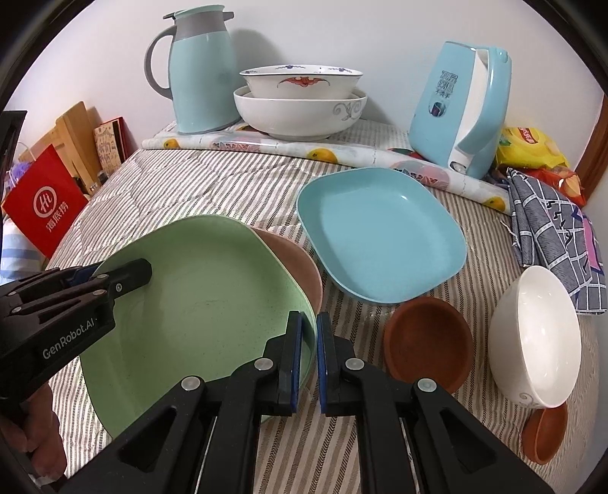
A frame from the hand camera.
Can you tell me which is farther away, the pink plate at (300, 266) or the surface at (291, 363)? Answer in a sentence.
The more distant is the pink plate at (300, 266).
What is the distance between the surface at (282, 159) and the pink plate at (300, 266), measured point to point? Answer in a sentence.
That's roughly 7.2 inches.
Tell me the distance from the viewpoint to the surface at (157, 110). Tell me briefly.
About 16.6 inches.
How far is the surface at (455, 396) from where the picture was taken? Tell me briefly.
5.2 inches, roughly.
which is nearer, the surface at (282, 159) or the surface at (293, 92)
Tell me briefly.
The surface at (293, 92).
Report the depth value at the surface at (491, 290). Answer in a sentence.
It's roughly 7.2 inches from the lens.
